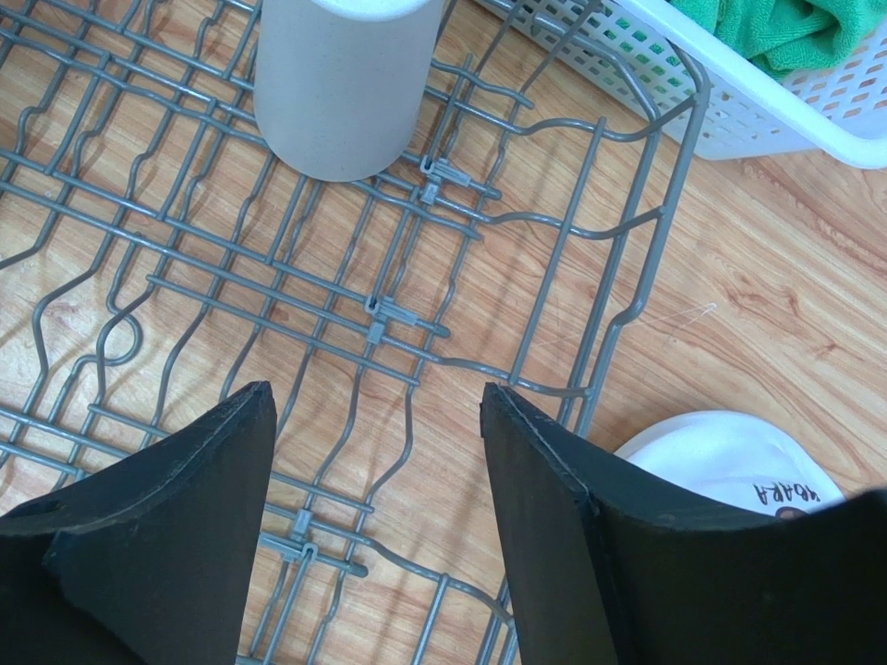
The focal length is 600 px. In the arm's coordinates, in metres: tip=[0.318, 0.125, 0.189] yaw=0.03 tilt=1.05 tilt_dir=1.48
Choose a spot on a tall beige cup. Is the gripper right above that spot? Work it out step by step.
Tall beige cup: pixel (339, 84)
Where the gripper would land: (315, 412)
Error right in the image ~ -0.003 m
Error up in the image ~ 0.122 m
Image right, in the arm's axes = (cos(yaw), sin(yaw)) = (cos(0.03), sin(0.03)) = (1.000, 0.030)
Image up, in the arm's axes = (-sin(yaw), cos(yaw)) = (-0.030, 1.000)
Move = error right * image right + error up * image up = -0.003 * (1.000, 0.030) + 0.122 * (-0.030, 1.000) = (-0.007, 0.122) m
Target = tip + move = (0.318, 0.125) + (-0.007, 0.122) = (0.311, 0.247) m
Distance to move = sqrt((-0.007)**2 + 0.122**2) = 0.122 m
Lined up (within 0.02 m)? 0.122 >= 0.02, so no
